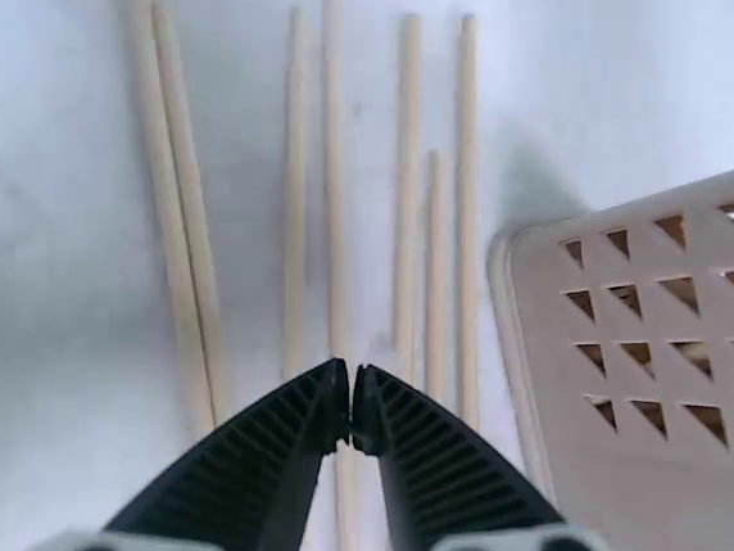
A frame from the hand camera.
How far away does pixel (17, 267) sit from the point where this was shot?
about 6 inches
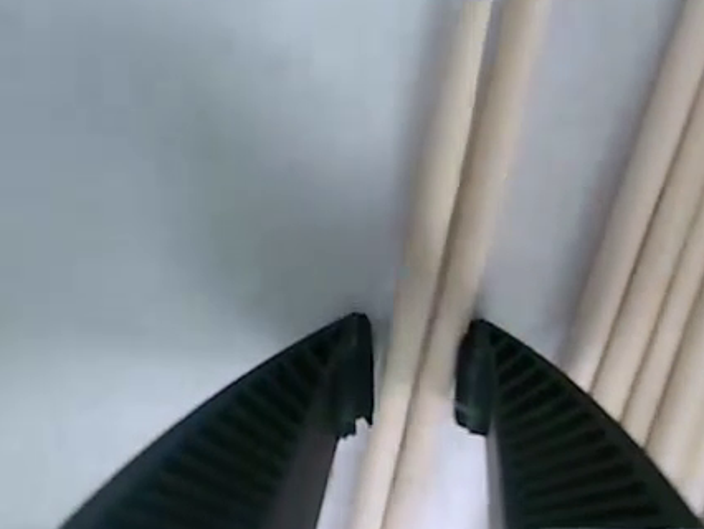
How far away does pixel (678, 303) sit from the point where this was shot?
about 6 inches
